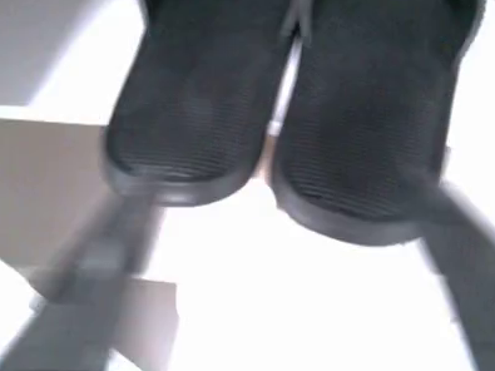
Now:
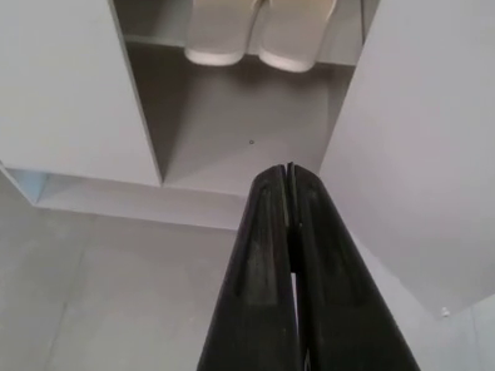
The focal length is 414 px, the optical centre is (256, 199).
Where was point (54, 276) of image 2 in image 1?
out of view
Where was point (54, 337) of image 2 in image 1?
out of view
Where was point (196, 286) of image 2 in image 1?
out of view
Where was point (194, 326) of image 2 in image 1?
out of view
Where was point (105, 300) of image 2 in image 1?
out of view
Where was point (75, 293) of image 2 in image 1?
out of view
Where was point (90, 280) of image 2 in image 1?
out of view
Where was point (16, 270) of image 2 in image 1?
out of view
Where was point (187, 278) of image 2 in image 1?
out of view
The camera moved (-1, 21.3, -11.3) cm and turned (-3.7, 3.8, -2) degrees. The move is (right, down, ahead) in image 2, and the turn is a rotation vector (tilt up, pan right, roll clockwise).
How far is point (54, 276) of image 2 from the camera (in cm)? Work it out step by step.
Match in image 1: out of view, so can't triangulate
Estimated depth ≈ 74.6 cm
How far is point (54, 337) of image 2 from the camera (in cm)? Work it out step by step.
Match in image 1: out of view, so can't triangulate
Estimated depth ≈ 69.2 cm
